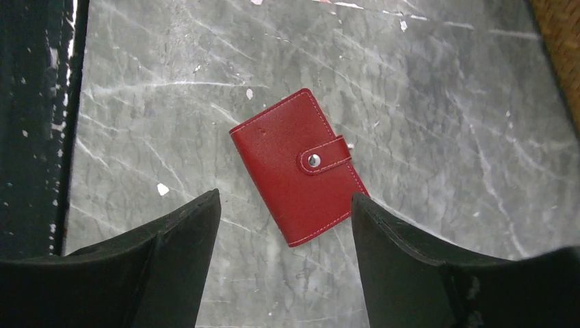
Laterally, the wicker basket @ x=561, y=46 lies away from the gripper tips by 224 mm to the right.
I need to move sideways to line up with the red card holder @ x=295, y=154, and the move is 5 mm to the right.
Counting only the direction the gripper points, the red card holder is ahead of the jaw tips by 69 mm.
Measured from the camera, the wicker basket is 242 mm away.
